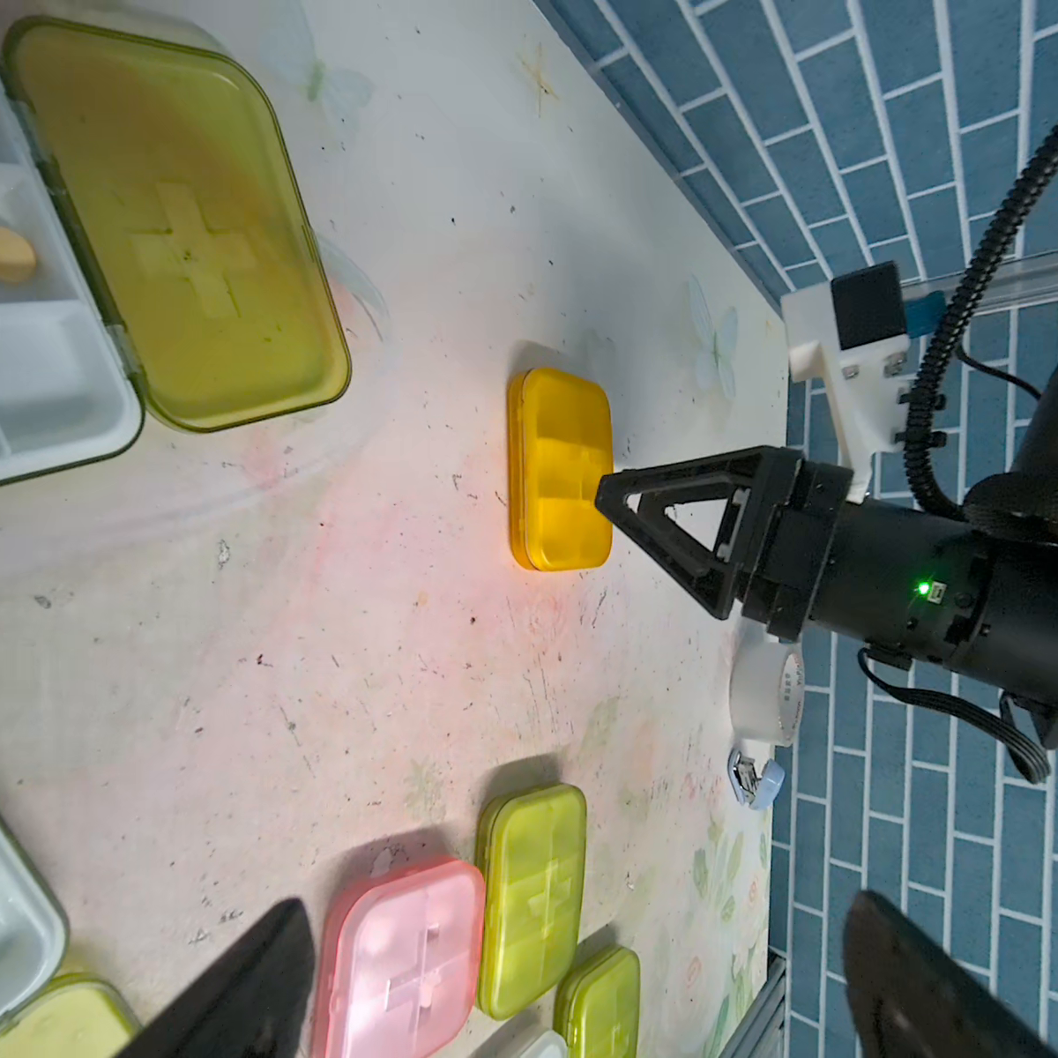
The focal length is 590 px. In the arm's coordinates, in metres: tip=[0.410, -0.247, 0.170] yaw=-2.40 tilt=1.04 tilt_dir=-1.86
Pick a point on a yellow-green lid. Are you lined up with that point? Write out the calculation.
Yellow-green lid: at (181, 229)
Where the gripper would land if it went straight down: (162, 741)
Offset right in the image ≈ 0.004 m
Offset up in the image ≈ 0.148 m
Image right, in the arm's axes = (cos(yaw), sin(yaw)) = (cos(-2.40), sin(-2.40)) = (-0.737, -0.675)
Image up, in the arm's axes = (-sin(yaw), cos(yaw)) = (0.675, -0.737)
Move = offset right × image right + offset up × image up = 0.004 × (-0.737, -0.675) + 0.148 × (0.675, -0.737) = (0.097, -0.112) m
Target = tip + move = (0.410, -0.247) + (0.097, -0.112) = (0.507, -0.359) m
Length of the move = √(0.097² + (-0.112)²) = 0.148 m
Lined up (within 0.02 m)? 0.148 ≥ 0.02, so no
